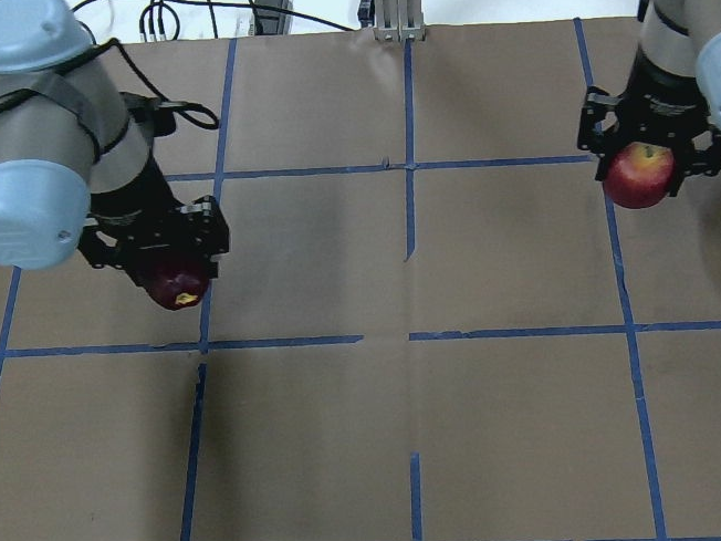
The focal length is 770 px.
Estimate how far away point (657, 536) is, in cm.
77.7
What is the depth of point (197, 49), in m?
1.09
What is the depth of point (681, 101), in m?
0.64
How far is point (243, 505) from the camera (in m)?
0.81
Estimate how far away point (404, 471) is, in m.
0.82
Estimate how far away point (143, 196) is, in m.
0.67
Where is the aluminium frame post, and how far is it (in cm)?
(399, 17), 103.0 cm
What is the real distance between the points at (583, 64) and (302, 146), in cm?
39.2
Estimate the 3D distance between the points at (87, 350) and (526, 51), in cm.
68.8
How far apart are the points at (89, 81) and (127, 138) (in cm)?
7.2
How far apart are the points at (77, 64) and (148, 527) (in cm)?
46.7
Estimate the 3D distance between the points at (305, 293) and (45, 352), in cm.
31.0
